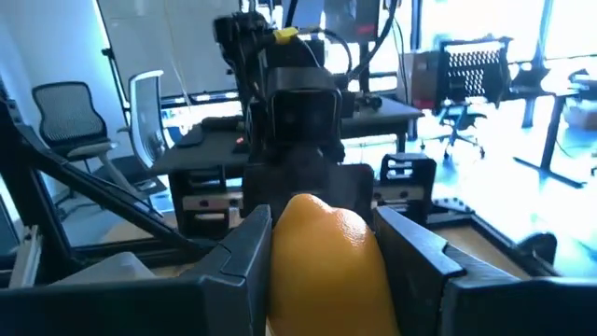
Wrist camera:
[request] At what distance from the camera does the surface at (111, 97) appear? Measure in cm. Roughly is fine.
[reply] Around 289 centimetres.
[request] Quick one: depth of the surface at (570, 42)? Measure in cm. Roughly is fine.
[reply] Around 341 centimetres.
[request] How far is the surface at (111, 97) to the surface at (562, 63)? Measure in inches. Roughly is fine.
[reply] Around 194 inches.
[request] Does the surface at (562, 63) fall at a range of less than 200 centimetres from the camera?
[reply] Nope.
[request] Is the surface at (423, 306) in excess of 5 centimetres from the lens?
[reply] Yep.
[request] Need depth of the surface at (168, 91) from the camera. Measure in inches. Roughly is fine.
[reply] Around 104 inches.
